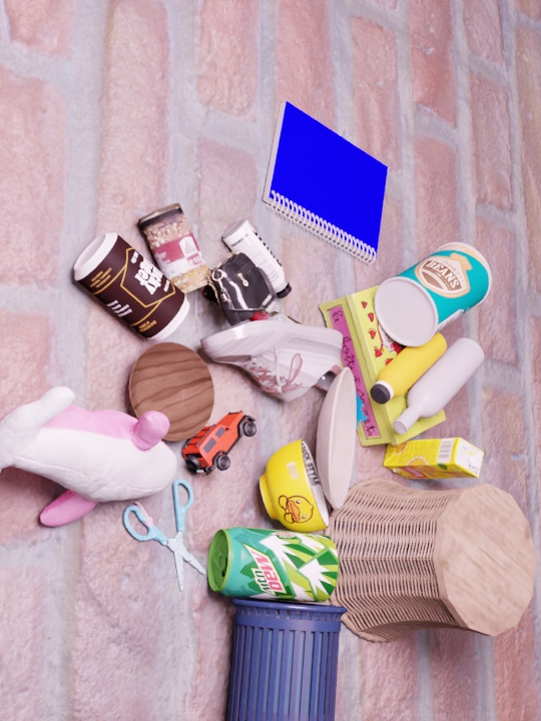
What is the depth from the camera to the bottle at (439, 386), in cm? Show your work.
Opposite edges: (477, 343), (395, 431)
Actual size across the view: about 16.9 cm
Size in pixels = sqrt((477 - 395)^2 + (431 - 343)^2) = 120 px
Focal length: about 920 px
Depth = focal length * actual size / size in pixels = 920 * 16.9 / 120 = 129.6 cm
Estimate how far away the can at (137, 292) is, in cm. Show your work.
Opposite edges: (84, 249), (177, 328)
Actual size across the view: about 14.3 cm
Size in pixels = sqrt((177 - 84)^2 + (328 - 249)^2) = 122 px
Depth = focal length * actual size / size in pixels = 920 * 14.3 / 122 = 107.8 cm
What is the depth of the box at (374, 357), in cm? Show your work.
Opposite edges: (352, 293), (404, 441)
Actual size across the view: about 22.5 cm
Size in pixels = sqrt((404 - 352)^2 + (441 - 293)^2) = 157 px
Depth = focal length * actual size / size in pixels = 920 * 22.5 / 157 = 131.8 cm
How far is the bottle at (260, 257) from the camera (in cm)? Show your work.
Opposite edges: (231, 225), (286, 296)
Actual size across the view: about 11.9 cm
Size in pixels = sqrt((286 - 231)^2 + (296 - 225)^2) = 90 px
Depth = focal length * actual size / size in pixels = 920 * 11.9 / 90 = 121.6 cm
